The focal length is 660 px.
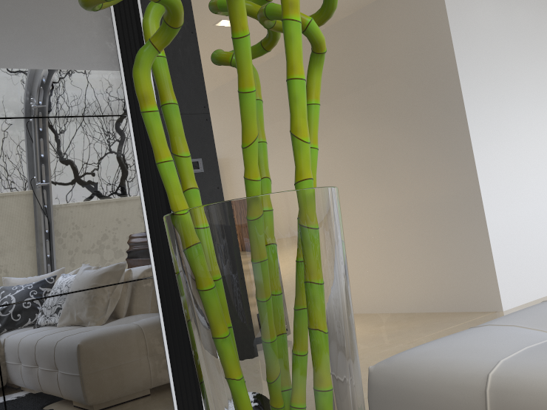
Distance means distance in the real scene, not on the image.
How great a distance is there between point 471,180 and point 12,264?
3766mm

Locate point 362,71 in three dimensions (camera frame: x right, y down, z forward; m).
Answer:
(0.85, -1.28, 6.22)

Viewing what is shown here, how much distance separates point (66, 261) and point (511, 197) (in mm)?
3945

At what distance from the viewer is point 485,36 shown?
562cm

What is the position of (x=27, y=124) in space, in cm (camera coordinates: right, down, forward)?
(-106, -35, 288)

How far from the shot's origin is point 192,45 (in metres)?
3.41

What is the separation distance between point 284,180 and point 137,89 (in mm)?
6709

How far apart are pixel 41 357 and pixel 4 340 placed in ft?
0.56

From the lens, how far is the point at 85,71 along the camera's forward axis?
3.06m

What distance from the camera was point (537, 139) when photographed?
5.86m

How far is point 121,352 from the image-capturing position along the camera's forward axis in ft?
9.76

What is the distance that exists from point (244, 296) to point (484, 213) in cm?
493

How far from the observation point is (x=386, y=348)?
4.60m

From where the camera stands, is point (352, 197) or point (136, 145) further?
point (352, 197)

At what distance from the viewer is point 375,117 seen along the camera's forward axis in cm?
616

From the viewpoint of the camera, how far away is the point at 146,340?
3047 millimetres

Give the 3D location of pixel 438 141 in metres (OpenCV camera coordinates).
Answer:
(1.42, -0.55, 5.57)

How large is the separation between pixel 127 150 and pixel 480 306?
3.50 metres

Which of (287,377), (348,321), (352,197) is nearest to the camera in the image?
(287,377)

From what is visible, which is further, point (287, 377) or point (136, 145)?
point (136, 145)

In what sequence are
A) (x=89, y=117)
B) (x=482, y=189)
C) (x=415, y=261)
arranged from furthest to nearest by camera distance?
(x=415, y=261), (x=482, y=189), (x=89, y=117)

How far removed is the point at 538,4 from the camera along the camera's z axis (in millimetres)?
6210
